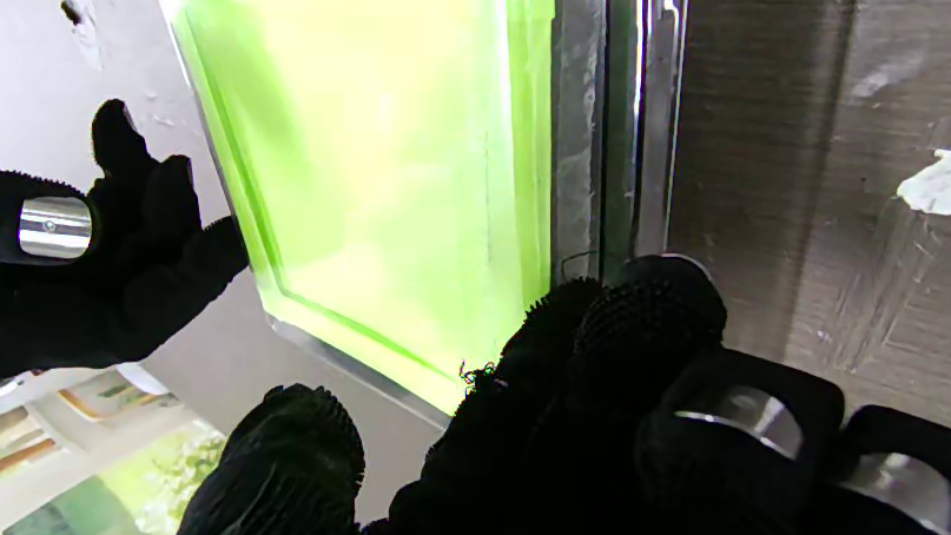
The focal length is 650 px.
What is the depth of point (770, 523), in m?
0.080
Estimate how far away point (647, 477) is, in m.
0.092
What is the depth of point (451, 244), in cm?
17.2
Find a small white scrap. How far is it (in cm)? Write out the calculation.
Location: (936, 190)
Edges: (932, 214), (941, 150)
Span in the image = √((941 − 932)² + (214 − 150)²) = 65 px
Real span ≈ 1.3 cm
Depth = focal length × real span ÷ span in the image = 650 × 1.3 ÷ 65 = 13.0 cm
